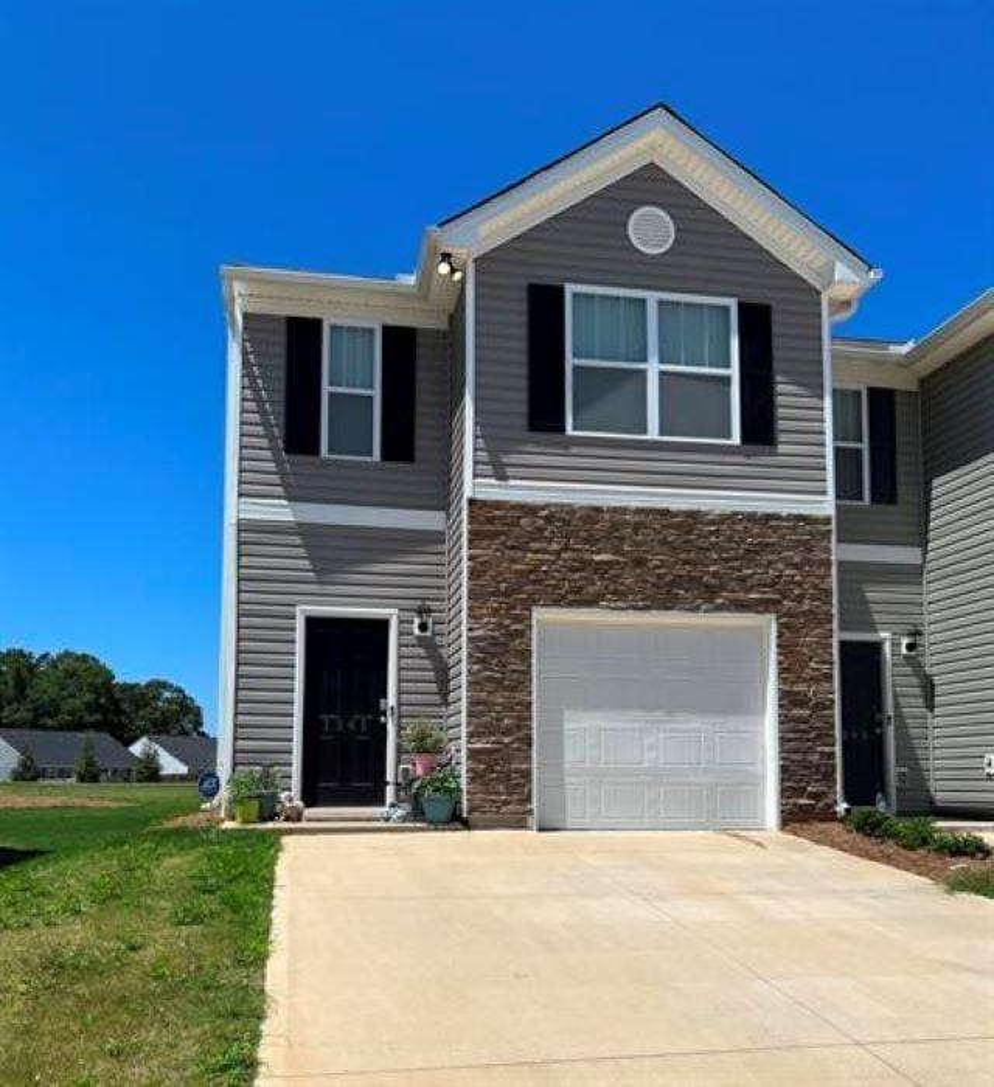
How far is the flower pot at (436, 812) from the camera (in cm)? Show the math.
Opposite edges: (421, 807), (455, 807)
Actual size ≈ 33.2 cm
Apparent size = 455 - 421 = 34 px
Focal length ≈ 1350 px
Depth = focal length · actual size / apparent size = 1350 · 33.2 / 34 = 1318.2 cm
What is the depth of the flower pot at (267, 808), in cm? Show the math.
Opposite edges: (268, 790), (269, 822)
Actual size ≈ 31.3 cm
Apparent size = √((269 - 268)² + (822 - 790)²) = 32 px
Depth = focal length · actual size / apparent size = 1350 · 31.3 / 32 = 1320.5 cm
